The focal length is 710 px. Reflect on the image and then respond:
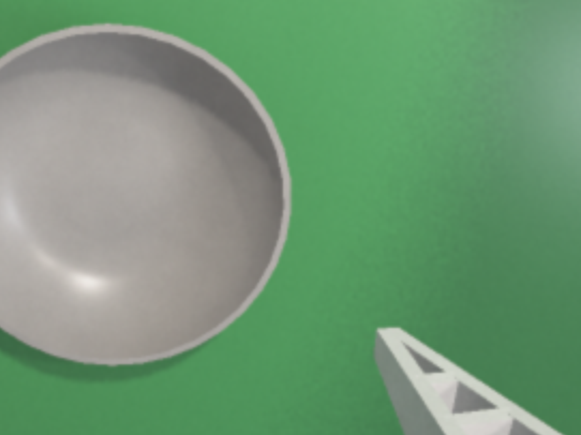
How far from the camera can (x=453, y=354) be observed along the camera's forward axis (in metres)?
0.39

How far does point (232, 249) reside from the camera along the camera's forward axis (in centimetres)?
31.5

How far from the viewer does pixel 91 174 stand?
0.31 metres

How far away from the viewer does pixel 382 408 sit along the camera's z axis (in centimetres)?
38.9

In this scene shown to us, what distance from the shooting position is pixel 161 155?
0.31 metres

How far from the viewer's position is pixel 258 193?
30.4 centimetres

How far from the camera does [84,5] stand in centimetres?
28.3

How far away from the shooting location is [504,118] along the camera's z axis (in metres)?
0.34
